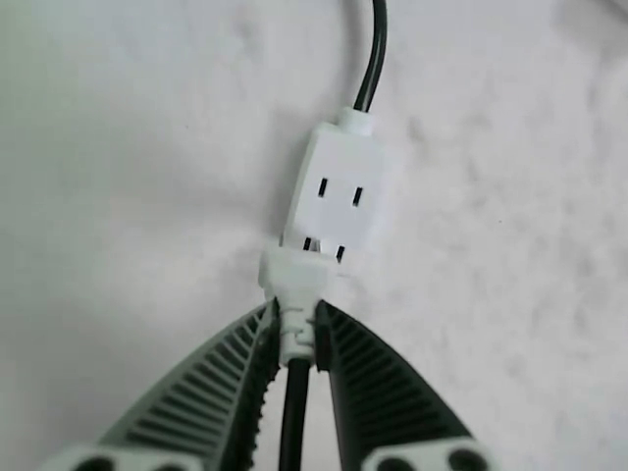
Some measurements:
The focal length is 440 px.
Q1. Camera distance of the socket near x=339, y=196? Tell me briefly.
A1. Roughly 16.5cm.

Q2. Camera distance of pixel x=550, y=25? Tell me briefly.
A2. Roughly 14.2cm.

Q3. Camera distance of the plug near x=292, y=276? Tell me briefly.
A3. Roughly 13.2cm.

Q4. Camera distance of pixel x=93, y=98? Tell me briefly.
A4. Roughly 15.5cm.

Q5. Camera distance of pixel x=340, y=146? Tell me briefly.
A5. Roughly 15.8cm.

